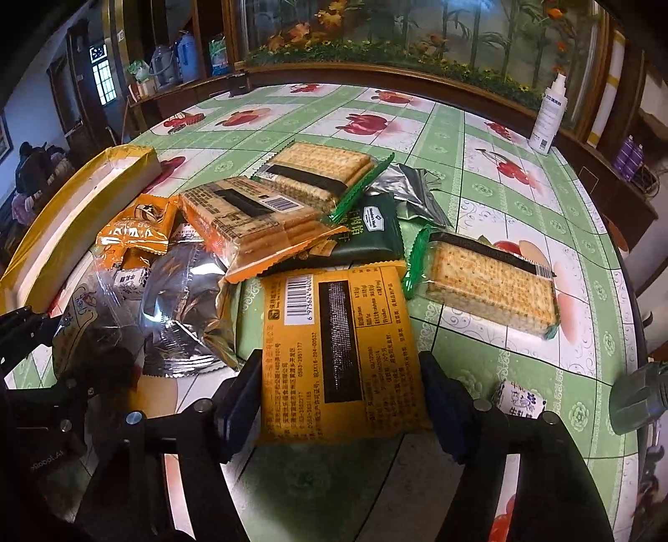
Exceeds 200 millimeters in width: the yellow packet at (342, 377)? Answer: no
